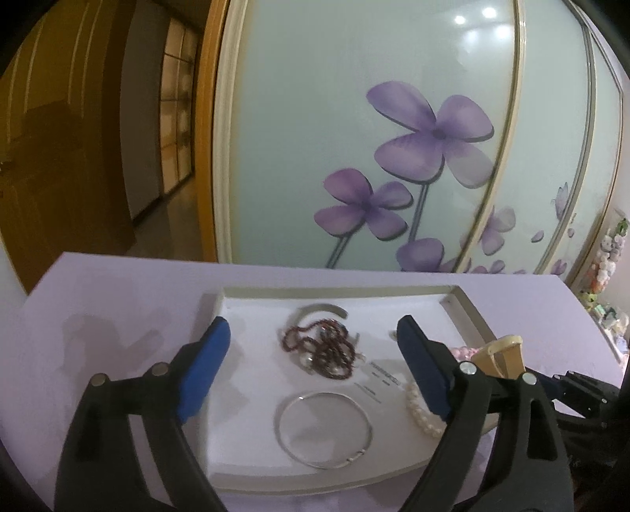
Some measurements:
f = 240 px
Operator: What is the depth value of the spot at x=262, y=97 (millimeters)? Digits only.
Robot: 453
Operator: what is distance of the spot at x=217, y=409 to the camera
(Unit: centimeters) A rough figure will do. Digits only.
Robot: 15
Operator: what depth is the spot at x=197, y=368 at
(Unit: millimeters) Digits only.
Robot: 76
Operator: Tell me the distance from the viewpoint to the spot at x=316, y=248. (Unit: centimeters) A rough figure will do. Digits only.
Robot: 71
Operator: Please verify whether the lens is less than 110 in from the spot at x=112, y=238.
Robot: yep
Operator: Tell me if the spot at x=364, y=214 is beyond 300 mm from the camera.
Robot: yep
